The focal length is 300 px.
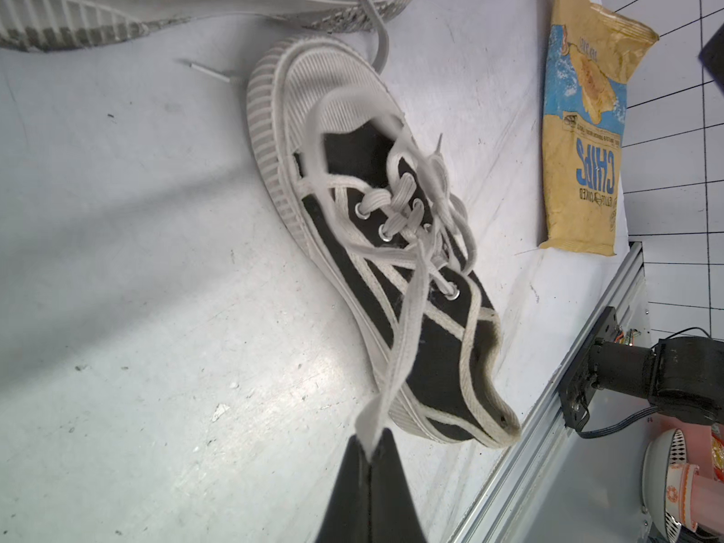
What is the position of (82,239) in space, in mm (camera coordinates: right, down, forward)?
(-113, -12, 121)

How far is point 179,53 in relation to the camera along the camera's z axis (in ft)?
0.453

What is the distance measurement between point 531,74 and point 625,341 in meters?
0.445

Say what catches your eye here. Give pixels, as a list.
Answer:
- white lace (409, 325)

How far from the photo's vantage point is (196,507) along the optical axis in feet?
0.494

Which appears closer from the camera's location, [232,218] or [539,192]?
[232,218]

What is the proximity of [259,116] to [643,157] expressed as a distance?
0.656 metres

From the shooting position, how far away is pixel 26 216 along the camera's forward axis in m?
0.111

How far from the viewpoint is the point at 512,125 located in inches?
12.26

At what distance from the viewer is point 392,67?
215mm

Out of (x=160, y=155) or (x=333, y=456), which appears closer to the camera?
(x=160, y=155)

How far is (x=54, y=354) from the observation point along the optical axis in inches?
4.63

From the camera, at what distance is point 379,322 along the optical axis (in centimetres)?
15.9

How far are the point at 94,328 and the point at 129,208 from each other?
4.9cm

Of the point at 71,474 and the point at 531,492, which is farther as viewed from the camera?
the point at 531,492

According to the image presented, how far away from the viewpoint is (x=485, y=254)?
0.951 feet

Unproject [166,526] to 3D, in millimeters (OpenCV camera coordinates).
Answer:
(-94, 114, 143)

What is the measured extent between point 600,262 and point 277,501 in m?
0.516
